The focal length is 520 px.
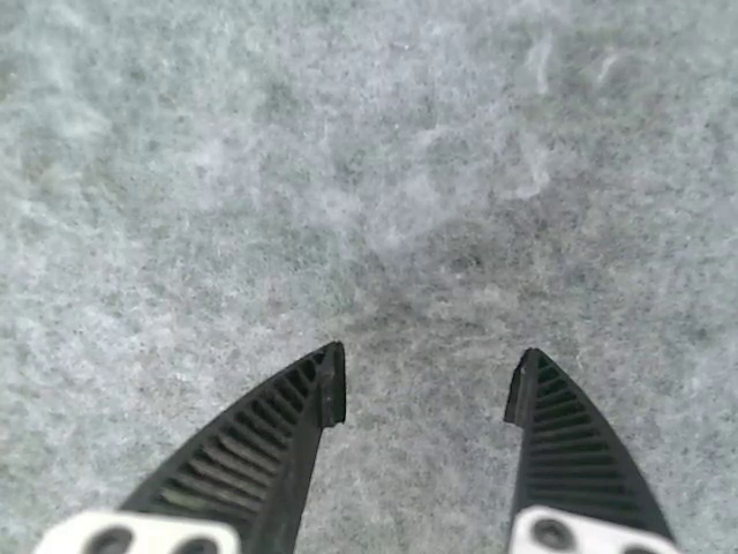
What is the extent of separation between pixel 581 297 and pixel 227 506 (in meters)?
0.11

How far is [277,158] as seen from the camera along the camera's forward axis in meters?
0.14

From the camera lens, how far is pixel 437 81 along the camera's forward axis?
135mm

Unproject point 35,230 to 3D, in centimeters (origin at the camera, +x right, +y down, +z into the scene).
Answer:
(-8.4, -1.0, 13.5)

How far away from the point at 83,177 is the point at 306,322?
0.222 ft

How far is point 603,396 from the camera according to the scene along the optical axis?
146mm

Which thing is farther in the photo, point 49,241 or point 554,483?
point 49,241

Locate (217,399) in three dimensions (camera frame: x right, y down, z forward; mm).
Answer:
(-39, 35, 141)

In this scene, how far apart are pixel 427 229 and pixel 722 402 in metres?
0.10

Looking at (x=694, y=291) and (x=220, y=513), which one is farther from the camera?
(x=694, y=291)

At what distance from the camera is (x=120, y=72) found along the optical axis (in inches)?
5.17

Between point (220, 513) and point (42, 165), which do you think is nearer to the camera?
point (220, 513)

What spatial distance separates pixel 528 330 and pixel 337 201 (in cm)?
6.3

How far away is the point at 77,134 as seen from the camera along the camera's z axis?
0.13 metres

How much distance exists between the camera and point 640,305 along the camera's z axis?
0.473 ft

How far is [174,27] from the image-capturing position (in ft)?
0.43

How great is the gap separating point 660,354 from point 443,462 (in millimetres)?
67

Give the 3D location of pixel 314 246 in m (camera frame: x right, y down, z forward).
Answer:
(-0.013, -0.006, 0.138)

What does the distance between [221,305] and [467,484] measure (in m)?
0.08

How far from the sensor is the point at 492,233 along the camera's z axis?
14.0 centimetres

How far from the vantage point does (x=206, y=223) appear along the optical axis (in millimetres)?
136
